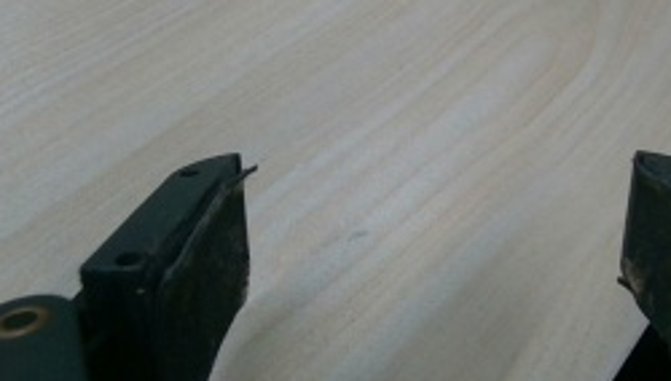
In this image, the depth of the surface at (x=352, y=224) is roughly 5.2 in.
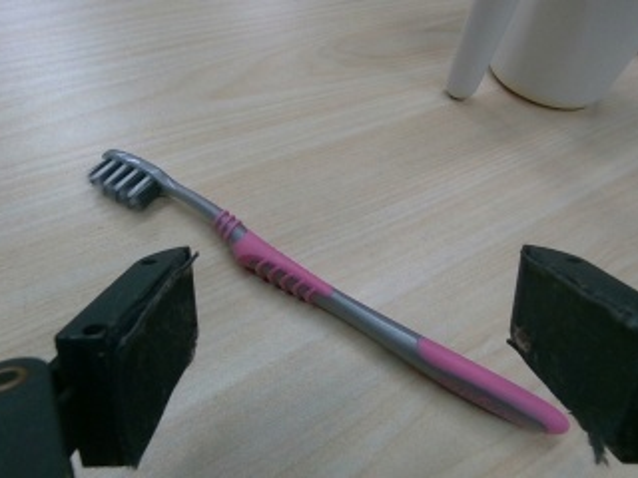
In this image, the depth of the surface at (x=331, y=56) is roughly 9.8 in.
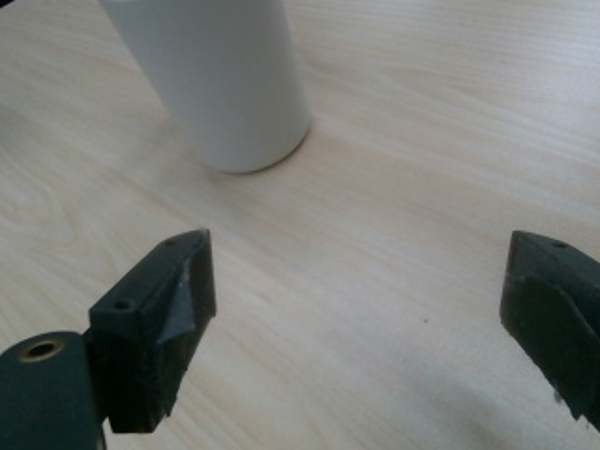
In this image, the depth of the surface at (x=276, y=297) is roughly 6.8 in.
